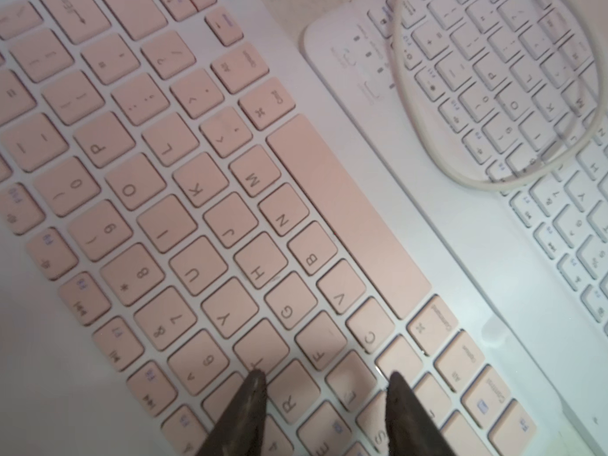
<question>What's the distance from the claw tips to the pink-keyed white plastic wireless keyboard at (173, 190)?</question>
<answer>3.1 inches</answer>
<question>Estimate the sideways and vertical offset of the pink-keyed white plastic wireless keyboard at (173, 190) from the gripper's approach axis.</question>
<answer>left by 2.0 inches, then up by 2.0 inches</answer>
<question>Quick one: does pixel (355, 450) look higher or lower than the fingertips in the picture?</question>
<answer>lower</answer>
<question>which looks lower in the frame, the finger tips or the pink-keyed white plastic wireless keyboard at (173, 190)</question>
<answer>the finger tips</answer>
